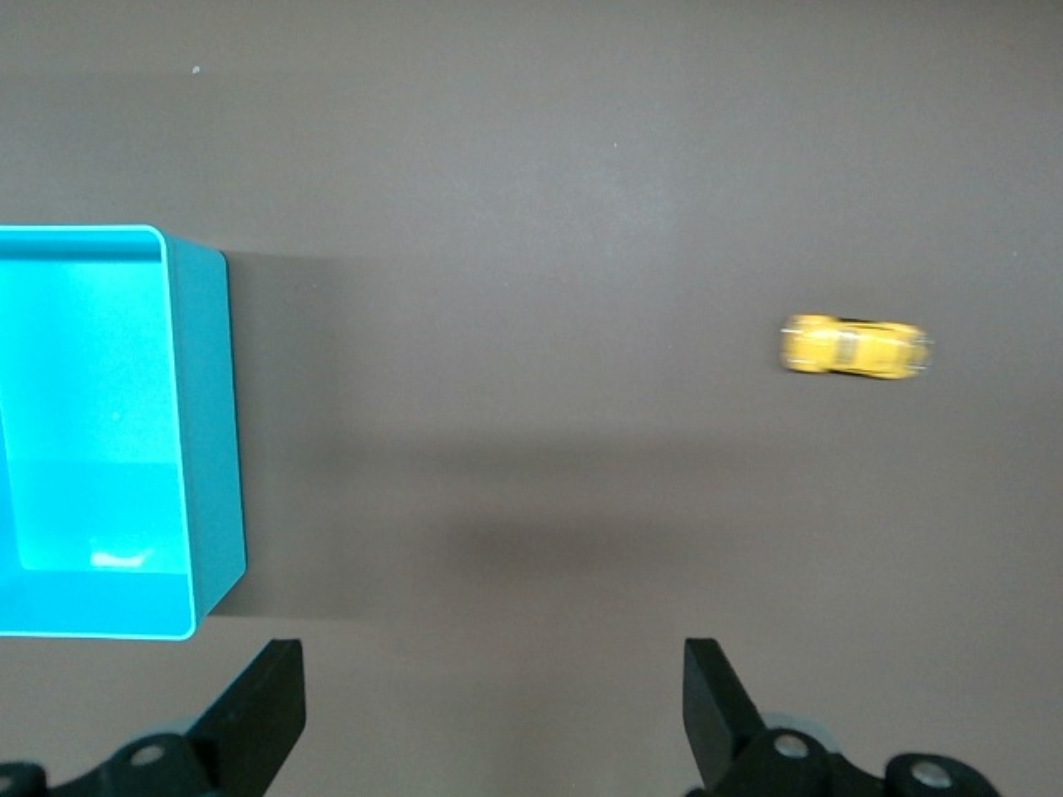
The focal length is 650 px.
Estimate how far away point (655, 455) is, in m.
0.568
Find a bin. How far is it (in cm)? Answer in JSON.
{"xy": [210, 450], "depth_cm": 52.8}
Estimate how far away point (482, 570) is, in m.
0.594
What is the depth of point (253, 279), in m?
0.558
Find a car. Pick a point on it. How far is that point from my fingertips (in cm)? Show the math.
Where the fingertips would meet: pixel (496, 649), depth ≈ 16.4 cm
Car: pixel (856, 346), depth ≈ 52.8 cm
Forward = object depth − fingertip depth = 52.8 − 16.4 = 36.4 cm
Right of the fingertips ≈ 27.4 cm
Down from the fingertips ≈ -11.1 cm
Distance = √(forward² + right² + down²) = √(36.4² + 27.4² + (-11.1)²) = 46.9 cm
